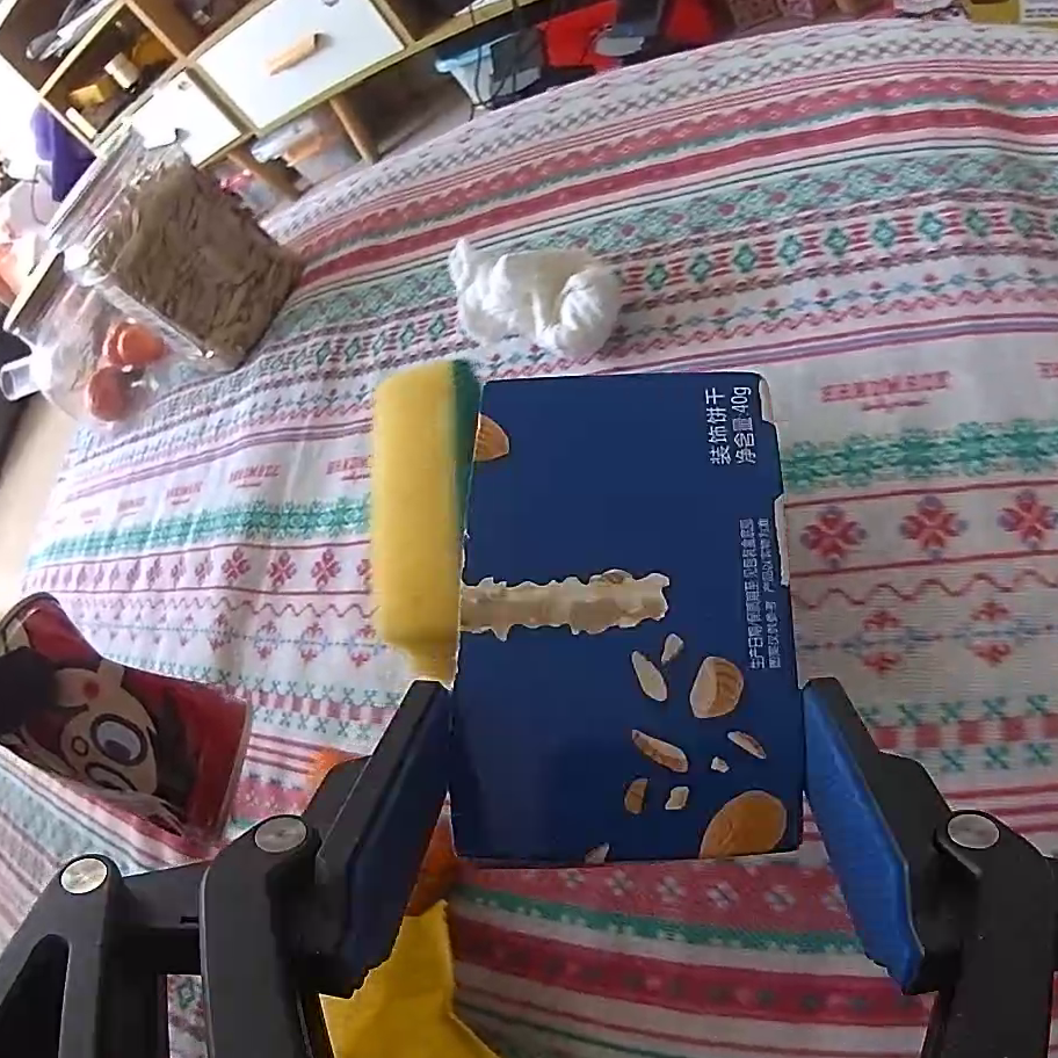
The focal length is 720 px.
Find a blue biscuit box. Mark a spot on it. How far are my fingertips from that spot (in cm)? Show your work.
Where the fingertips would meet: at (634, 709), depth ≈ 12.9 cm
Blue biscuit box: at (625, 672), depth ≈ 10.9 cm
Forward = object depth - fingertip depth = 10.9 - 12.9 = -2.0 cm
Right of the fingertips ≈ -0.1 cm
Down from the fingertips ≈ -1.2 cm
Total distance = sqrt(forward^2 + right^2 + down^2) = sqrt((-2.0)^2 + (-0.1)^2 + (-1.2)^2) = 2.3 cm
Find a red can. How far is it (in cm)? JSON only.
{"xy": [156, 746], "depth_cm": 15.6}
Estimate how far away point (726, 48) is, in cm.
32.1
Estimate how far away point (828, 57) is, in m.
0.29
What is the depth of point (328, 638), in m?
0.25
